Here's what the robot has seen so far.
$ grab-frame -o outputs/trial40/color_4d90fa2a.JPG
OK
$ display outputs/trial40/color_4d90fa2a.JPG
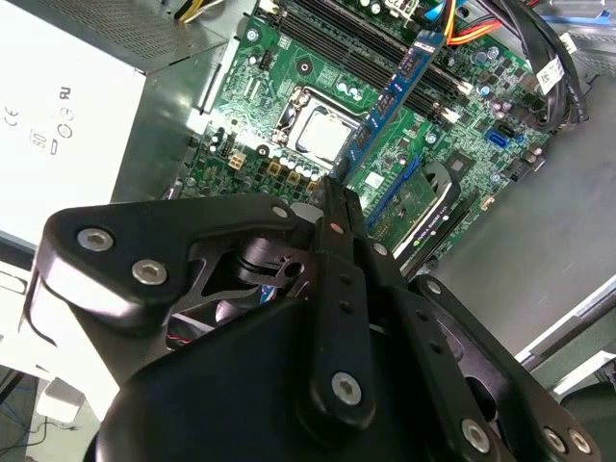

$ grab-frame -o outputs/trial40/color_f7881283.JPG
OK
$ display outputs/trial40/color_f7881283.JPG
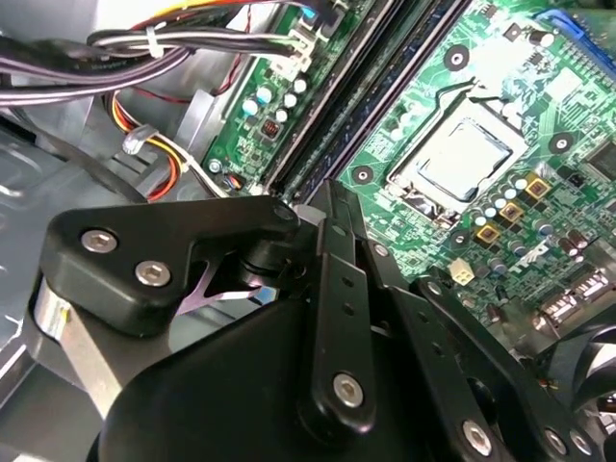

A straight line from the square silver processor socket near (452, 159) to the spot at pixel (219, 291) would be 152 millimeters long.
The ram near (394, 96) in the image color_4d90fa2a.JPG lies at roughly 172 millimeters from the camera.
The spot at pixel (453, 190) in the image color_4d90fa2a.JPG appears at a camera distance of 254 millimeters.
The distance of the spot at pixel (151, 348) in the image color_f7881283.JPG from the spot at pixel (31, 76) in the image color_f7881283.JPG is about 108 millimeters.
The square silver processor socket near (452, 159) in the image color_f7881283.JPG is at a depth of 205 millimeters.
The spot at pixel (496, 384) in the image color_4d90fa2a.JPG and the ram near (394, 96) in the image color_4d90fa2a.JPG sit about 125 millimeters from each other.
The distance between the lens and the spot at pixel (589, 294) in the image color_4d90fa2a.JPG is 192 millimeters.
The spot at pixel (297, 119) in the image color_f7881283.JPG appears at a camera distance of 197 millimeters.
